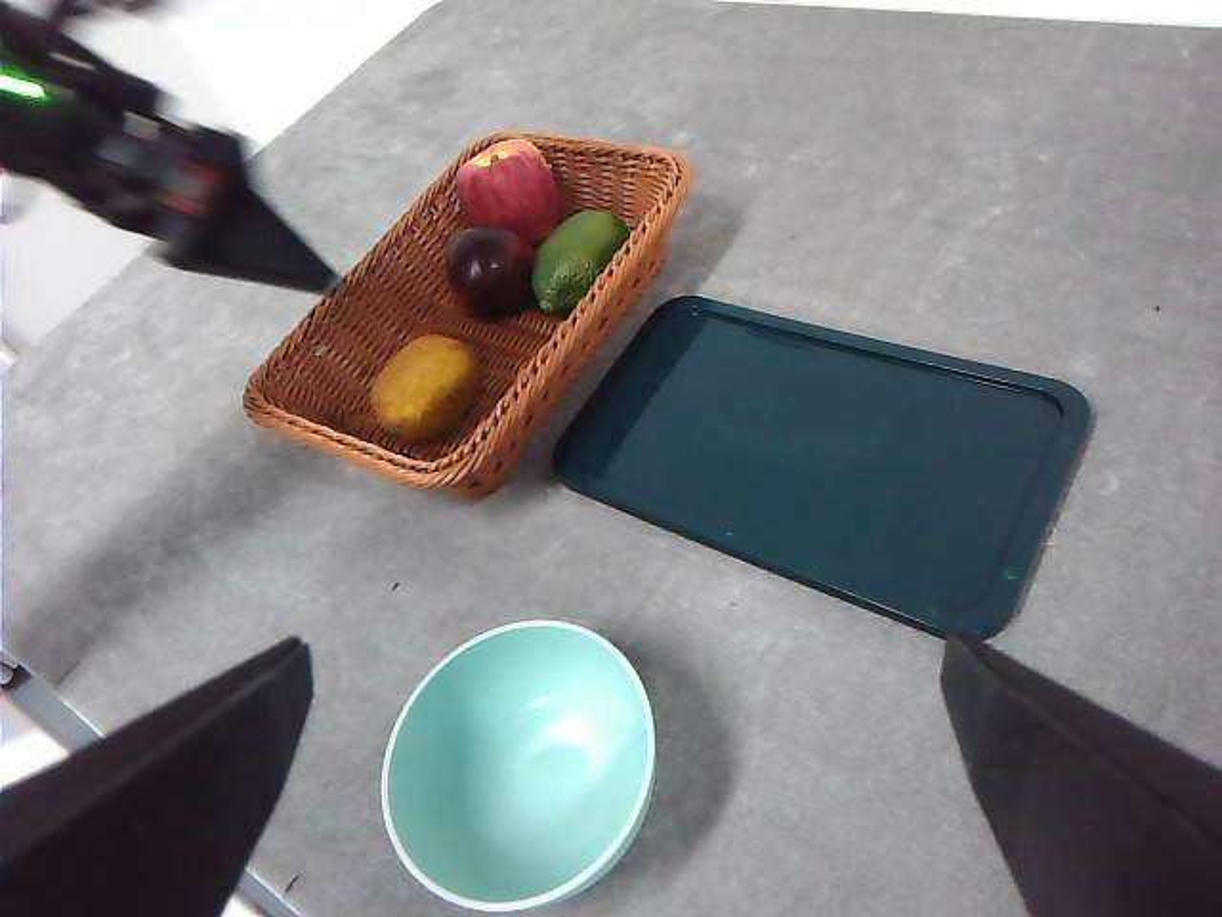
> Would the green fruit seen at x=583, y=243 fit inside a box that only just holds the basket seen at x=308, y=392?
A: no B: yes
B: yes
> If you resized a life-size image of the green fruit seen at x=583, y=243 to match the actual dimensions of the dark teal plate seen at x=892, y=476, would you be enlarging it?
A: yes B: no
A: yes
